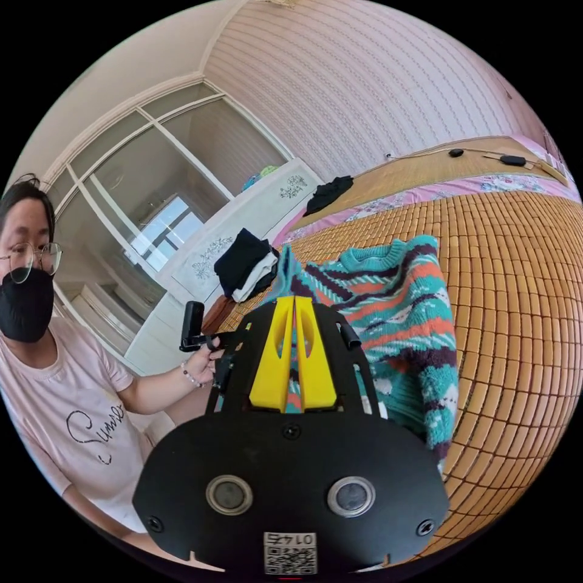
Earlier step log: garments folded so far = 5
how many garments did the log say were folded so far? The log said 5 garments were folded.
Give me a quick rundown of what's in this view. A gripper with yellow jaws is over a striped knit sweater lying on a woven tile-like mat. A person in a black face mask and light pink t-shirt is on the left with a hand by the gripper. Behind are dark clothes, a windowed partition and a wall with patterned wallpaper.
How far from the camera would you say the point at <389, 280> is? A rough figure will do. 0.4 m.
Straight-line distance, the point at <176, 305> to the point at <303, 212>? A rough figure will do. 1.5 m.
Find the depth of the dark garment located at <328, 191>. A rough figure will do. 1.4 m.
What distance is the point at <181, 277> from the camera at? A rough figure will do. 1.2 m.
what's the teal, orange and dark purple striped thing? A knit sweater
